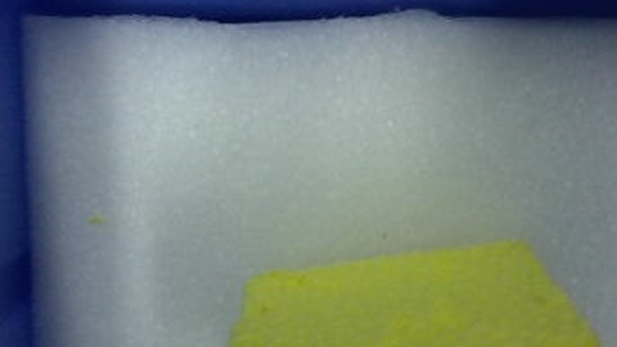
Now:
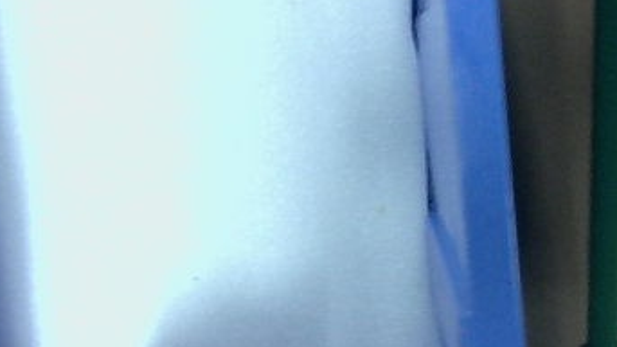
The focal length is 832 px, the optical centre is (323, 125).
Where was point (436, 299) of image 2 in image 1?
out of view
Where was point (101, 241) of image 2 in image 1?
out of view
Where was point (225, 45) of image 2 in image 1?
hidden
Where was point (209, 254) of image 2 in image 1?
out of view
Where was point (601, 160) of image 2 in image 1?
out of view
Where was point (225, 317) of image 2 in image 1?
out of view
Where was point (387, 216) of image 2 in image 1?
out of view
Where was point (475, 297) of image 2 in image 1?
out of view
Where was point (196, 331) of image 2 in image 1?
out of view
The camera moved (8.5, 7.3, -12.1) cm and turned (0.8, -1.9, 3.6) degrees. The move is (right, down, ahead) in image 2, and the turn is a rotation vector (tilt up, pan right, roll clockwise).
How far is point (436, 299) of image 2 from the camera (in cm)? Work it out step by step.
Same point in image 1: out of view, so can't triangulate
Estimated depth ~ 29.1 cm
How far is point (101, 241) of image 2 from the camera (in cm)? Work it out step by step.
Same point in image 1: out of view, so can't triangulate
Estimated depth ~ 30.8 cm
